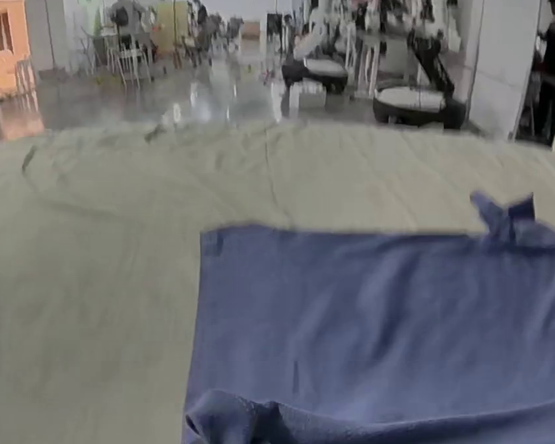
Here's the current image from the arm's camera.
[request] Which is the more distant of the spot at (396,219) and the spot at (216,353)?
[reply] spot at (396,219)
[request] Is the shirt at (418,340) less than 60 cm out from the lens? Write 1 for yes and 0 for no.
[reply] 1
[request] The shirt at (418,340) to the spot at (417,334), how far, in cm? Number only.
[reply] 0.8
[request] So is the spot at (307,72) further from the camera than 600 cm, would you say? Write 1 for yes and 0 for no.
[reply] 0
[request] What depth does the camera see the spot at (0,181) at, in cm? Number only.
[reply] 68.0
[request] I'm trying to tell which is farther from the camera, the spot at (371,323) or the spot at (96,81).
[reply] spot at (96,81)
